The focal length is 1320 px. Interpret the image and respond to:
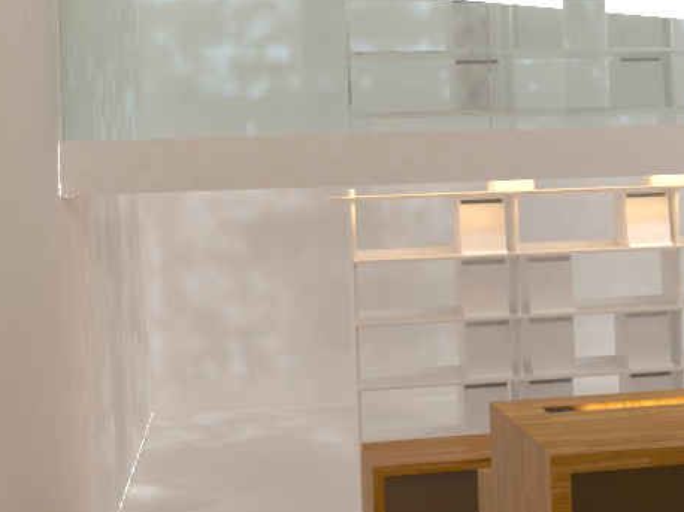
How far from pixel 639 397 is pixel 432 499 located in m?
2.19

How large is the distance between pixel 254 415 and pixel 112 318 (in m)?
3.10

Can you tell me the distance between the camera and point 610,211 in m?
11.2

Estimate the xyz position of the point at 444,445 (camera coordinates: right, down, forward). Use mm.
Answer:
(475, 872, 6167)

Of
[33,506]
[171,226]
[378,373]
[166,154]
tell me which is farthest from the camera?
[171,226]

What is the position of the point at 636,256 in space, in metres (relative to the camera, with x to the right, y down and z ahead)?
(2.54, 0.01, 11.29)

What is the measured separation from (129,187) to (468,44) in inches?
62.1

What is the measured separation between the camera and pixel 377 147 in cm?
569

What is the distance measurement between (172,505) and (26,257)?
3.57m

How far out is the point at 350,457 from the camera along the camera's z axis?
29.4ft

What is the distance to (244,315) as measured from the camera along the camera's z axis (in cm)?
1105

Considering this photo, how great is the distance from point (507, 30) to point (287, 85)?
39.5 inches

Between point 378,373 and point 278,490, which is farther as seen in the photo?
point 278,490

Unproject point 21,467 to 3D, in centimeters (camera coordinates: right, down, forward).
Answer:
(-102, 68, 449)

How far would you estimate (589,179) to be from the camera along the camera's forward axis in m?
11.2

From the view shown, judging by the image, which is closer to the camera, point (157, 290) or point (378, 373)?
point (378, 373)

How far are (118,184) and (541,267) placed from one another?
250cm

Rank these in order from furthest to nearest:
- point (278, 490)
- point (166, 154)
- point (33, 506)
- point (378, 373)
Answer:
point (278, 490)
point (378, 373)
point (166, 154)
point (33, 506)

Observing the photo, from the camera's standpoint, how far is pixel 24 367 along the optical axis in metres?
4.60

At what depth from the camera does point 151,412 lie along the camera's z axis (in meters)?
11.0

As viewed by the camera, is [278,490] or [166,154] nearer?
[166,154]

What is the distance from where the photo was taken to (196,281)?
36.1ft

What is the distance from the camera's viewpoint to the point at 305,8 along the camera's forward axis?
5746 millimetres
